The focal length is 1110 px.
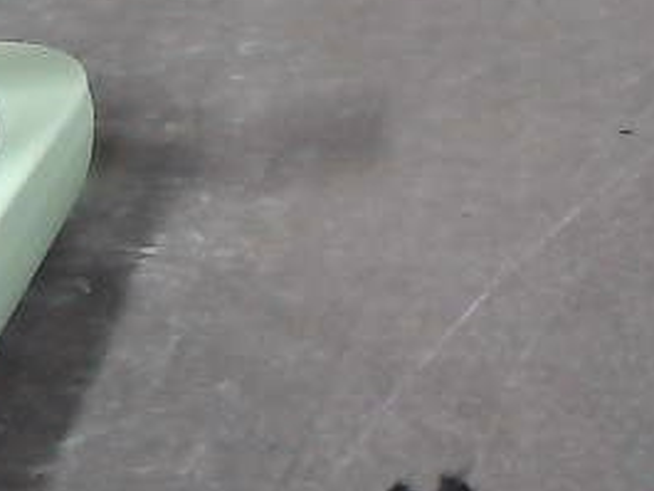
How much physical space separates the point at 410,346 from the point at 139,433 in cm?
8.3

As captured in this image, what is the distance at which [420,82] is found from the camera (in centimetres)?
49.7

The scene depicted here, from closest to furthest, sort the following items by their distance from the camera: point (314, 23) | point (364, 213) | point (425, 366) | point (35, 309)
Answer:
point (425, 366) → point (35, 309) → point (364, 213) → point (314, 23)

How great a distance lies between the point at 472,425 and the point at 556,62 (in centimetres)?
25.1

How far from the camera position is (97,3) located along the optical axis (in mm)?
600

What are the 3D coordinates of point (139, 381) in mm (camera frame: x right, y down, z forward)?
(-55, 40, 333)

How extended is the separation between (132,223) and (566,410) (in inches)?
7.05

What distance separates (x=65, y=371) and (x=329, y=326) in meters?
0.080

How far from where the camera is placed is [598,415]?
0.305 meters

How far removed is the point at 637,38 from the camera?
1.715 feet

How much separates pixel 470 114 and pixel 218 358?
182 millimetres

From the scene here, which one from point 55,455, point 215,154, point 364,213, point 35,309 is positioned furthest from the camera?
point 215,154

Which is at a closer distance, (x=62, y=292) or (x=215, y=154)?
(x=62, y=292)

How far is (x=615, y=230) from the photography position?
1.256 ft

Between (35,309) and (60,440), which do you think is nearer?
(60,440)

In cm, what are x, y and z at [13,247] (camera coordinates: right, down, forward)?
(-8.6, 0.1, 31.8)

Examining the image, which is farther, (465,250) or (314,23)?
(314,23)

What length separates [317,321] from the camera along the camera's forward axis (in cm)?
35.1

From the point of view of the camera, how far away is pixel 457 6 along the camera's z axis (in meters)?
0.570

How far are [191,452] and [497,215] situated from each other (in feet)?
0.490

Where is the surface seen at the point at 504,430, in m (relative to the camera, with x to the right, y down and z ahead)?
(0.049, 0.051, 0.303)

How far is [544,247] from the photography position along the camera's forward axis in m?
0.377

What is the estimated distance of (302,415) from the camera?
12.40 inches
